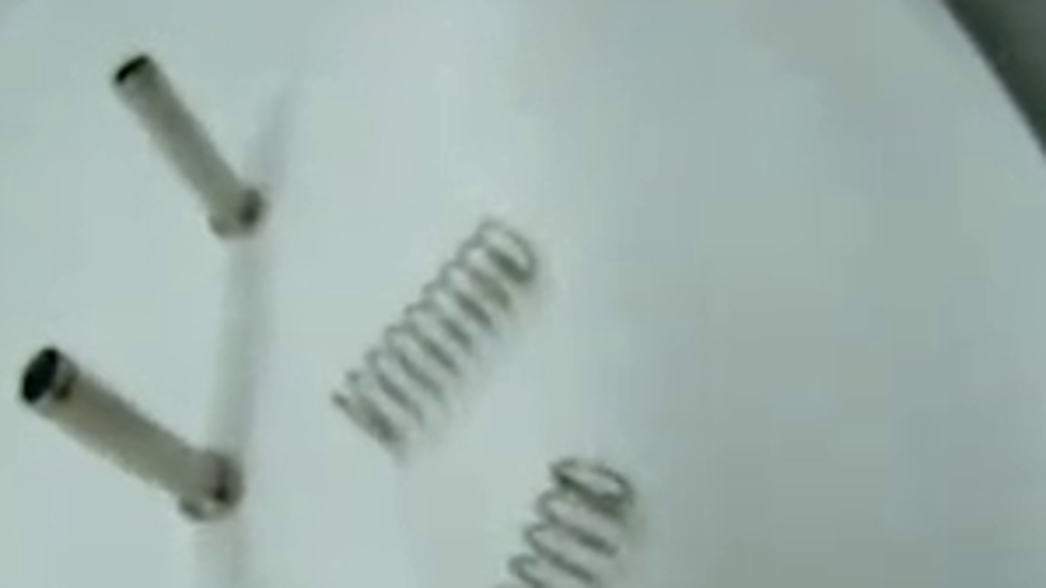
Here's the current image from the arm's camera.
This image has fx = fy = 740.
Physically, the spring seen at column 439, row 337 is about 6 centimeters in length.
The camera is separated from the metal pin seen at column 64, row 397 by 11 centimeters.
